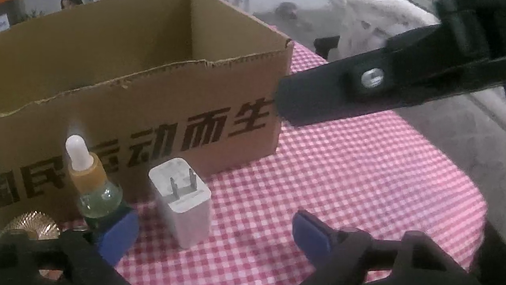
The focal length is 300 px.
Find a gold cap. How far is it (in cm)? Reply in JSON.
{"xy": [33, 225], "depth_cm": 16.6}
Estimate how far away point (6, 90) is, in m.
0.32
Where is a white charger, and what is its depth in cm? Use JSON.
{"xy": [182, 202], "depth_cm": 18.1}
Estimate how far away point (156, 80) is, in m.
0.17
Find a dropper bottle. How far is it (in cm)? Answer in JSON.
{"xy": [95, 188], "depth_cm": 16.3}
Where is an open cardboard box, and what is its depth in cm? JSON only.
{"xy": [119, 116], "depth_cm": 17.9}
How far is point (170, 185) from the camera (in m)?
0.19
